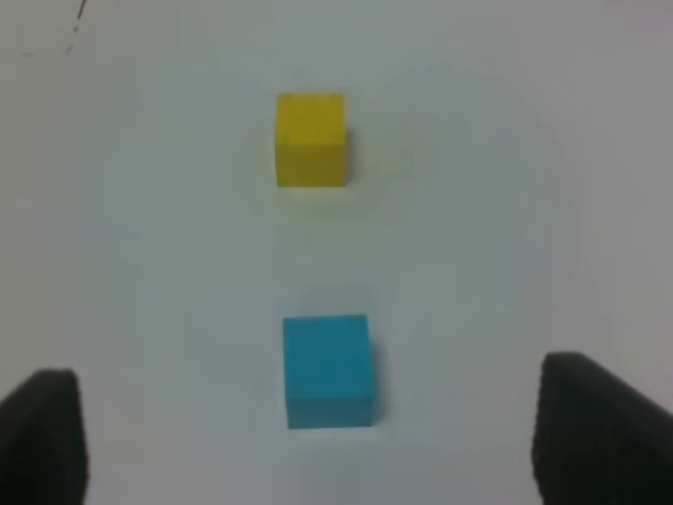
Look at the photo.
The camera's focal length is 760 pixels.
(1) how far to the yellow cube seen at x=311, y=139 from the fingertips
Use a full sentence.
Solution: The Euclidean distance from the gripper fingertips to the yellow cube seen at x=311, y=139 is 0.314 m.
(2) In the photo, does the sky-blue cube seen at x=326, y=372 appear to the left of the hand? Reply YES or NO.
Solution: NO
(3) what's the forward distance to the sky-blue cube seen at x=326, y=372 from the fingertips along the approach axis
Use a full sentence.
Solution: The sky-blue cube seen at x=326, y=372 lies ahead of the gripper tips, along the gripper axis, by 0.186 m.
